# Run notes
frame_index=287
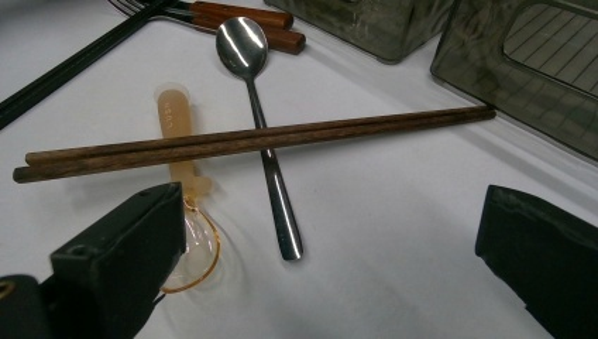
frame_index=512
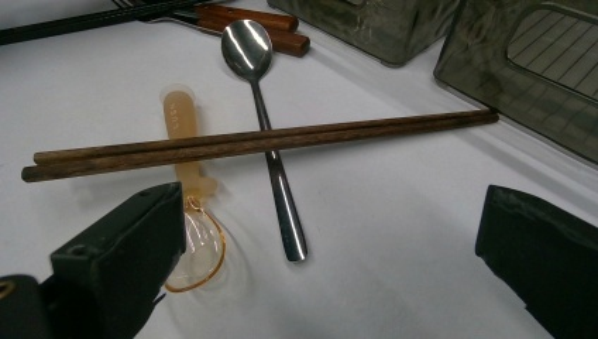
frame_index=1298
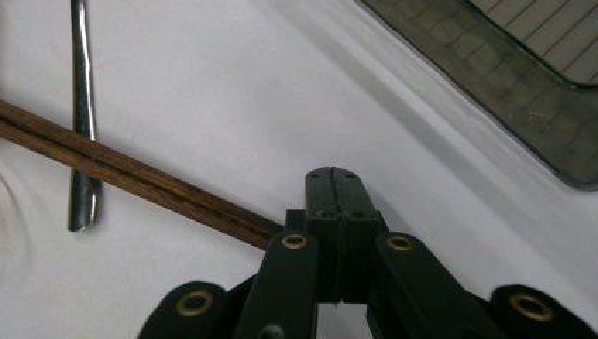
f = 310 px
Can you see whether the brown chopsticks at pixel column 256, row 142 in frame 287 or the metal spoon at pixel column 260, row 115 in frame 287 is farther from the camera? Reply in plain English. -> Looks like the metal spoon.
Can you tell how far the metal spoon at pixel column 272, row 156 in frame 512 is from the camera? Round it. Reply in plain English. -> Around 7 inches.
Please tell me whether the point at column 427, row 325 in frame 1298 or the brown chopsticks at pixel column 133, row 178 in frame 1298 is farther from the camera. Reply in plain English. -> The brown chopsticks at pixel column 133, row 178 in frame 1298 is more distant.
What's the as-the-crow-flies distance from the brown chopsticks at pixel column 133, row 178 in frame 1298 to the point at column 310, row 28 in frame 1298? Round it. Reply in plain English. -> Best guess: 4 inches.
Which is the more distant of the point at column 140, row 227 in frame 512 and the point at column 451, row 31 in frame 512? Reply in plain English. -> the point at column 451, row 31 in frame 512
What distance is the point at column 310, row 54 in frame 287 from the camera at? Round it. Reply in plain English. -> Maybe 9 inches.
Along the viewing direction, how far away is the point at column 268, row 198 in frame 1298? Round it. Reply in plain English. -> Maybe 4 inches.
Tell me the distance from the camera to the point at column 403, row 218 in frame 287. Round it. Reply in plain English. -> The depth is 6 inches.
